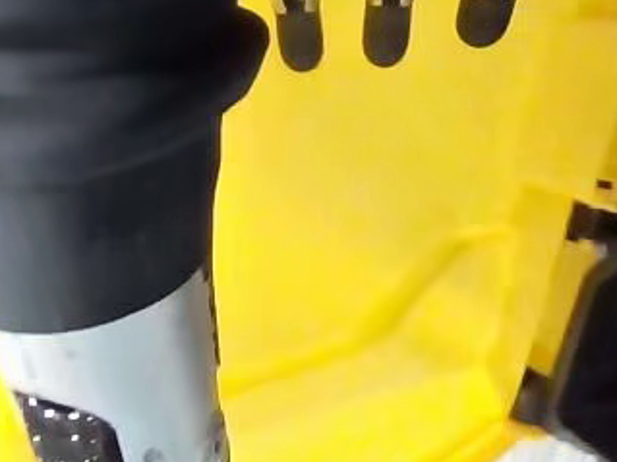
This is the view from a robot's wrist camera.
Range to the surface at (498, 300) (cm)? It's about 33.8 cm away.
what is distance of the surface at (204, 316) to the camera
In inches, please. 2.5 in, roughly.
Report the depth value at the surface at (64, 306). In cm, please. It's about 5.2 cm away.
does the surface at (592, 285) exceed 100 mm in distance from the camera yes
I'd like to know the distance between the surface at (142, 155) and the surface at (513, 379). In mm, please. My estimate is 330 mm.
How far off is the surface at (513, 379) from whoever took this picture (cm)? Maybe 33.8 cm.
